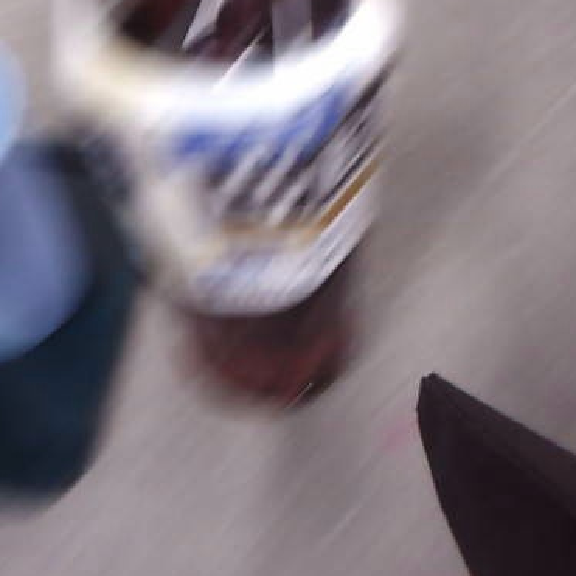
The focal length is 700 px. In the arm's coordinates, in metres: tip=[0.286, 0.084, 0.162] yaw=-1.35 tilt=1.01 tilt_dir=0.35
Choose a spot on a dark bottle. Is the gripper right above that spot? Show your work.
Dark bottle: at (250, 159)
Going straight down, the gripper lands at: (263, 561)
Error right in the image ~ 0.014 m
Error up in the image ~ 0.033 m
Image right, in the arm's axes = (cos(yaw), sin(yaw)) = (cos(-1.35), sin(-1.35)) = (0.219, -0.976)
Image up, in the arm's axes = (-sin(yaw), cos(yaw)) = (0.976, 0.219)
Move = error right * image right + error up * image up = 0.014 * (0.219, -0.976) + 0.033 * (0.976, 0.219) = (0.035, -0.006) m
New position = tip + move = (0.286, 0.084) + (0.035, -0.006) = (0.321, 0.078) m
Length of the move = sqrt(0.035**2 + (-0.006)**2) = 0.036 m
Lined up (within 0.02 m)? 0.036 >= 0.02, so no
